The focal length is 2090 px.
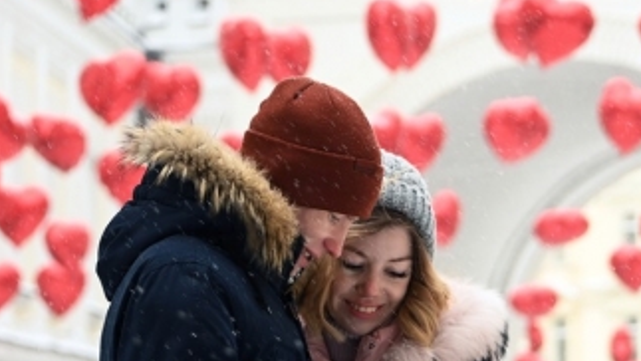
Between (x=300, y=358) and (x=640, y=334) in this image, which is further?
(x=640, y=334)

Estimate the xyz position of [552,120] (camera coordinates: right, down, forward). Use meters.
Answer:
(2.40, -0.62, 21.55)

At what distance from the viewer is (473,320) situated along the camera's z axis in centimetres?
341

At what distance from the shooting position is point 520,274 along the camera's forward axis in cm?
2430

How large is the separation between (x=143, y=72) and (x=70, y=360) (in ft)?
21.3

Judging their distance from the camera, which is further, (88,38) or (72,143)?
(88,38)

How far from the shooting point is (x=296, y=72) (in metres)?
14.2

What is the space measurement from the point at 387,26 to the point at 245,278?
38.1 feet

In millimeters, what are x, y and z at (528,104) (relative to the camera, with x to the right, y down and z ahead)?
(1479, -542, 14826)

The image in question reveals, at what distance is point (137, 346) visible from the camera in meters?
2.67

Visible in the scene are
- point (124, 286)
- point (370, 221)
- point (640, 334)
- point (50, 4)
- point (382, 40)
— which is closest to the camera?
point (124, 286)

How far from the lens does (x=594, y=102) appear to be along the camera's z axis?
2106cm

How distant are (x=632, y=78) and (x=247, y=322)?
696 inches

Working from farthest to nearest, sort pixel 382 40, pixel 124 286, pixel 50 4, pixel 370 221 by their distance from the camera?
pixel 50 4, pixel 382 40, pixel 370 221, pixel 124 286

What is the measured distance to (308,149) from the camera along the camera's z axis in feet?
9.54

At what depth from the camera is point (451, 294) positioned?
3.50m

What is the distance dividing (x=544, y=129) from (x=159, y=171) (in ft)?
40.0

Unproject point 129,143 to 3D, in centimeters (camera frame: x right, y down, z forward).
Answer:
(-27, -5, 294)

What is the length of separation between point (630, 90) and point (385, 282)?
11793 millimetres

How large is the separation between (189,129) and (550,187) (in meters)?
20.5

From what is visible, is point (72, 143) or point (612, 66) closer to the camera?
point (72, 143)

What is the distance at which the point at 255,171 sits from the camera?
284 cm

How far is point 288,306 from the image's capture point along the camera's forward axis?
2932 mm
